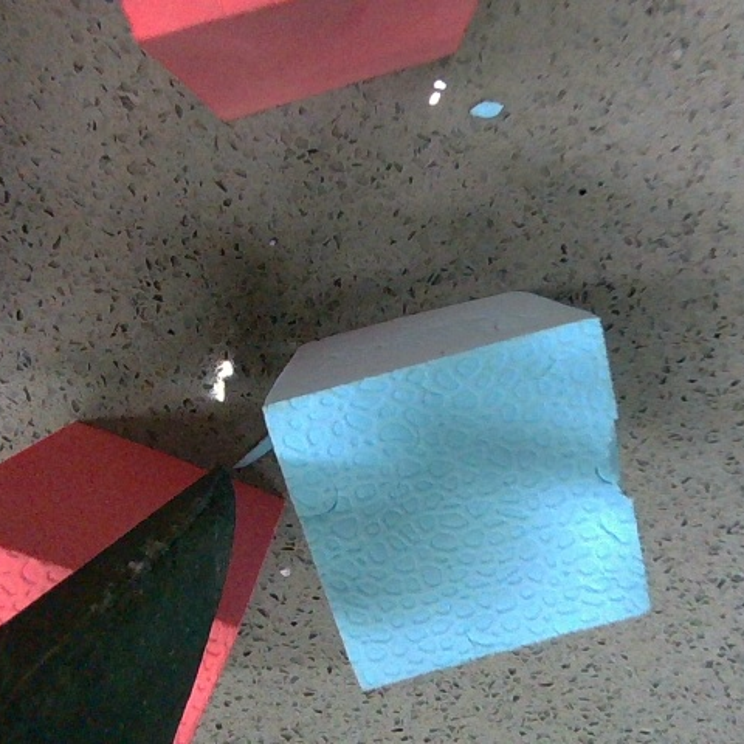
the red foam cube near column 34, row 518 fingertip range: 0.082m
